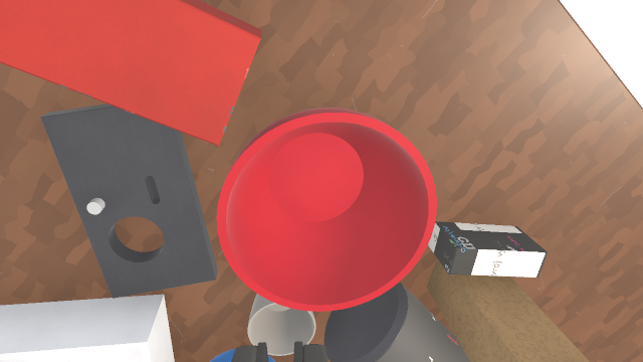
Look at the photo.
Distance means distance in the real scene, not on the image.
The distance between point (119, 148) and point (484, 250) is 24.5 cm.
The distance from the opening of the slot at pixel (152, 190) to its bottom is 0.8 cm.
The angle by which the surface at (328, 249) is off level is 63°.
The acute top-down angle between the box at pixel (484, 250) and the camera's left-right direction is 8°.
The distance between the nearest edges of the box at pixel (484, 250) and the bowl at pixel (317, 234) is 4.1 cm.
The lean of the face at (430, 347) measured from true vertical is 44°.
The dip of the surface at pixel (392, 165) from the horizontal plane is 67°.
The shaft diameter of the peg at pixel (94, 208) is 0.9 cm.
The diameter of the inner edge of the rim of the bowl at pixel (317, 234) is 11.2 cm.
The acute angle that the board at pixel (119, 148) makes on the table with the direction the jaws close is 84°.
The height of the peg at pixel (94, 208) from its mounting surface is 0.6 cm.
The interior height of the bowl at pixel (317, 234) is 6.3 cm.
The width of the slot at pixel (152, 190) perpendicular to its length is 0.6 cm.
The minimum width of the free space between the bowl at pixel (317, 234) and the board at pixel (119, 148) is 3.3 cm.
